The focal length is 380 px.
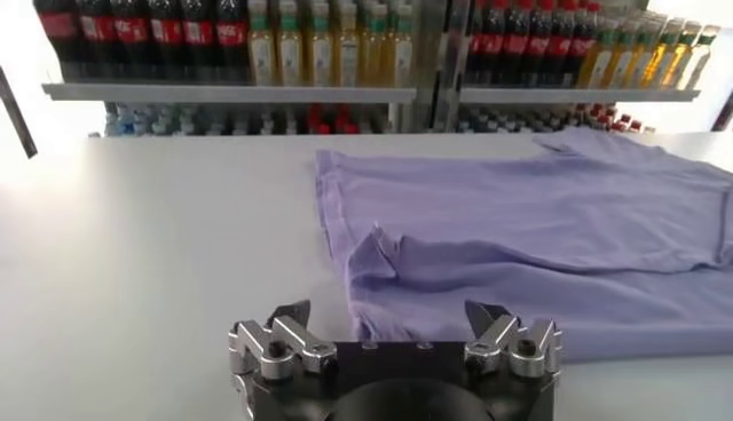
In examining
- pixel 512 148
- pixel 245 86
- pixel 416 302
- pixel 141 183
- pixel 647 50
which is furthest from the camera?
pixel 647 50

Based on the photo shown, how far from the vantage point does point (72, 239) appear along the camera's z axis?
0.972 ft

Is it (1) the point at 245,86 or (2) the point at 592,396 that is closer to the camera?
(2) the point at 592,396

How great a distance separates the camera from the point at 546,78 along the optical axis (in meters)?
1.128

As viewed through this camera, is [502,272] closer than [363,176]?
Yes

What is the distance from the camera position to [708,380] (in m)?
0.227

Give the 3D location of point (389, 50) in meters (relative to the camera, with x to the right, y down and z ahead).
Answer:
(0.061, -0.435, 0.989)

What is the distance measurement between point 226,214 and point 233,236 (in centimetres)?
3.4

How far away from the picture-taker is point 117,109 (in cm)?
113.0

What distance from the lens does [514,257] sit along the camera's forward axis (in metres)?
0.298

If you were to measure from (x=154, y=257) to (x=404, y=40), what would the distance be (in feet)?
2.902

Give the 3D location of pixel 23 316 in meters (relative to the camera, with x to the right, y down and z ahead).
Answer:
(-0.214, 0.062, 0.234)

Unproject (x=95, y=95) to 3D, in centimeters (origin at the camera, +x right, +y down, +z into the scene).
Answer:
(-64.3, -28.8, 88.8)

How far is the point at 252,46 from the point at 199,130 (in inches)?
11.77

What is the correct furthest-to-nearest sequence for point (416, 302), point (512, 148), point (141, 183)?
point (512, 148) > point (141, 183) > point (416, 302)

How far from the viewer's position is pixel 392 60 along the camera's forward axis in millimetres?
999

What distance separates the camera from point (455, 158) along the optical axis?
47.5cm

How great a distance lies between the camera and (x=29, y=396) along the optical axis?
7.61 inches

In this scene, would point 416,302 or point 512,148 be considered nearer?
point 416,302

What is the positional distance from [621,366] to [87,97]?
111.5cm

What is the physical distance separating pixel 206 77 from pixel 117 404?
0.901 meters

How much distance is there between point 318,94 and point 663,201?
30.86 inches

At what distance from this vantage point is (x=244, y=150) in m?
0.452
